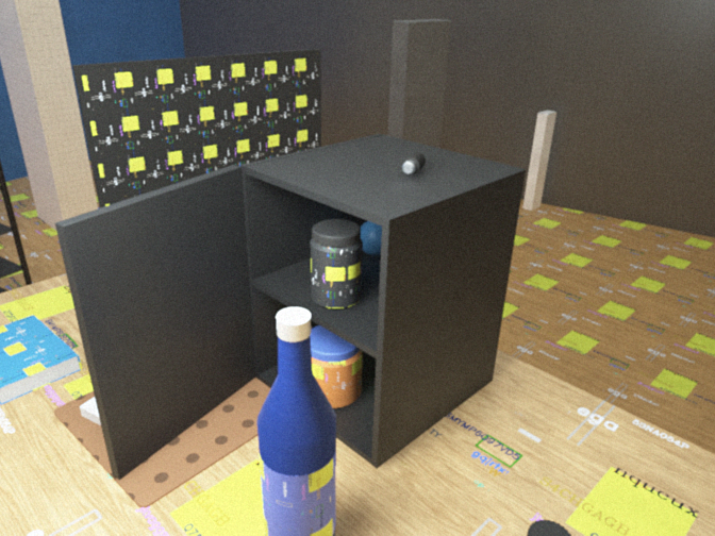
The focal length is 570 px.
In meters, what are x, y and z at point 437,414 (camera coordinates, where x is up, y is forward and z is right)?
(-0.207, 0.812, 0.114)

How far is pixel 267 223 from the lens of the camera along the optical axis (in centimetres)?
80.5

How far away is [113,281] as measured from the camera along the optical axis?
622 millimetres

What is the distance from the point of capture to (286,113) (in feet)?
3.994

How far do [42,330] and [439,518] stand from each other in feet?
2.353

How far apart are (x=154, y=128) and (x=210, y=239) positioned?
420 millimetres

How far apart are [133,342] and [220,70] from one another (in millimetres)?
624

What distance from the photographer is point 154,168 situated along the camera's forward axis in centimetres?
106.9

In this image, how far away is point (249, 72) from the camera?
1.128 m

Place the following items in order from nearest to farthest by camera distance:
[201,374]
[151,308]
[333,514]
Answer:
[333,514]
[151,308]
[201,374]

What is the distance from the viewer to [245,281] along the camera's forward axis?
81.4 cm

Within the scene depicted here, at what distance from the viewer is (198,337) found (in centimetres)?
76.1

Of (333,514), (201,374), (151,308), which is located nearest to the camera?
(333,514)

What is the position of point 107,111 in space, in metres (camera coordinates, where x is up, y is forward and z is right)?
(0.269, 0.978, -0.428)

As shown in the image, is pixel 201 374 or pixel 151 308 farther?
pixel 201 374

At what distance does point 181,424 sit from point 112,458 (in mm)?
104

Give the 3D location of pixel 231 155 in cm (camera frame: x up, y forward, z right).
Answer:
(22.9, 116.6, -25.7)

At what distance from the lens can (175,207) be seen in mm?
670

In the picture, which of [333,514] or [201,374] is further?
[201,374]

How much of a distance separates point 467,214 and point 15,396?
70.8cm

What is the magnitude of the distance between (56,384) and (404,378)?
55.0 cm

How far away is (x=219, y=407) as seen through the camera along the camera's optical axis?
0.836 m
